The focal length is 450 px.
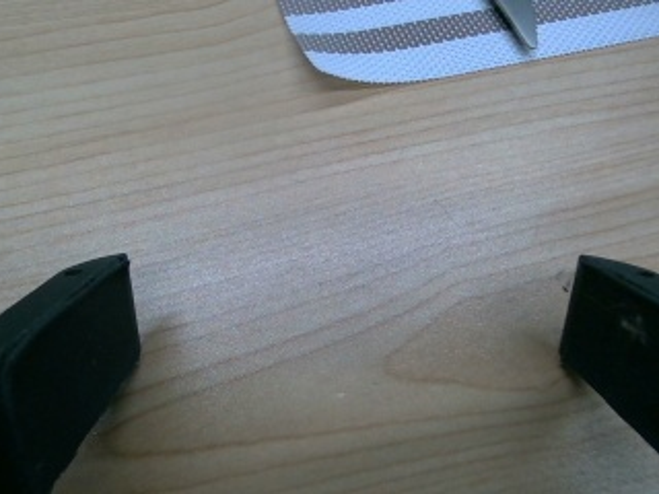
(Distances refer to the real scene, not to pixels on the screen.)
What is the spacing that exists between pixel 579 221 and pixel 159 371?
10.7cm

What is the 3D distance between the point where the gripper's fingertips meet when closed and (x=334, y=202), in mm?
19

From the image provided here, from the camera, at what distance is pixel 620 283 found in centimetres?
7.4

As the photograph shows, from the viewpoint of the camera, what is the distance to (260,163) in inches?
4.68

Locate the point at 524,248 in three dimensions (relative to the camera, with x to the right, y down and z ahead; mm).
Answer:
(47, 0, 112)

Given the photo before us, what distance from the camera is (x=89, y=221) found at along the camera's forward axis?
0.357ft

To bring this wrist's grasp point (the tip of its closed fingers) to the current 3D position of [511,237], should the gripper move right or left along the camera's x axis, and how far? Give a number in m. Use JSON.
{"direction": "right", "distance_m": 0.041}

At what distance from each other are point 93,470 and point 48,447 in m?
0.03

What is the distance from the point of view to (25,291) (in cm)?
10.0

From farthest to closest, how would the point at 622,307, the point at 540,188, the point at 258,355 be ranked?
the point at 540,188 > the point at 258,355 > the point at 622,307

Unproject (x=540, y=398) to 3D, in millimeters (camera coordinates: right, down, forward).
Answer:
(44, 32, 96)

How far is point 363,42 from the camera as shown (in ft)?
0.46

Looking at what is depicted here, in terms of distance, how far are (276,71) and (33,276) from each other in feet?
0.29

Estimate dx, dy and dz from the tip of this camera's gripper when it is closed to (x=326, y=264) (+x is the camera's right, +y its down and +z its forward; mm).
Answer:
(-4, -4, -7)

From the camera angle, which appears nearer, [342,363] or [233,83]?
[342,363]

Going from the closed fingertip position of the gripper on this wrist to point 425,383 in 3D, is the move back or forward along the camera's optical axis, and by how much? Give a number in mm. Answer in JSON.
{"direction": "back", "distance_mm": 18}

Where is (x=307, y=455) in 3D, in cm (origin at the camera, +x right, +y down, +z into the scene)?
(-0.4, 4.1, 8.8)

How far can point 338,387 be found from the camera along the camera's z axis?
94 mm

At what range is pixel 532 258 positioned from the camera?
111 mm

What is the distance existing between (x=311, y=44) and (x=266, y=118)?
3.0 cm

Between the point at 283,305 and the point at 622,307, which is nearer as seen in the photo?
the point at 622,307

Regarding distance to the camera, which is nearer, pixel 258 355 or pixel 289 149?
pixel 258 355

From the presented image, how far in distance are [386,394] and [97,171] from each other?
92mm

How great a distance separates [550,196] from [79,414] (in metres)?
0.12

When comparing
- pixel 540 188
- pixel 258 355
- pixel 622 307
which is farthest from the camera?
pixel 540 188

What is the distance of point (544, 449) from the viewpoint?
0.09m

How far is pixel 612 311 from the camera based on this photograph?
0.250 feet
